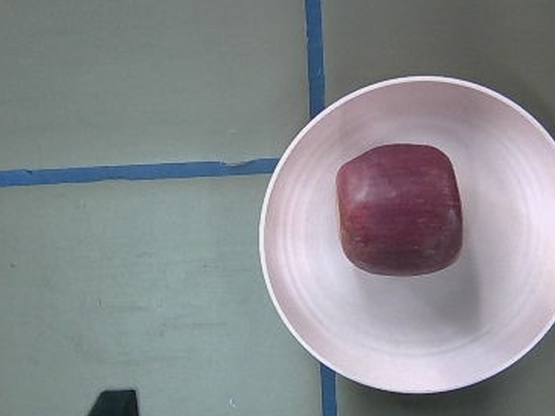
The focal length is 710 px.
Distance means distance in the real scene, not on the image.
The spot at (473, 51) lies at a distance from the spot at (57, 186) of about 278 millimeters.
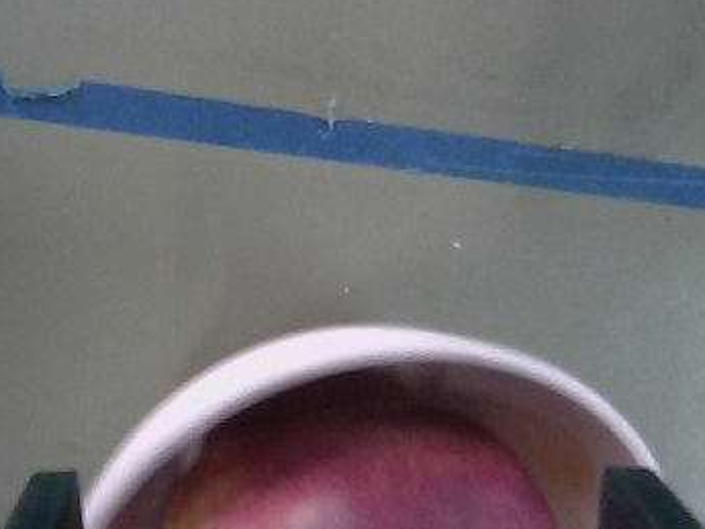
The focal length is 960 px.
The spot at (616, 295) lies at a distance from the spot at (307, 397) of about 87 millimeters.
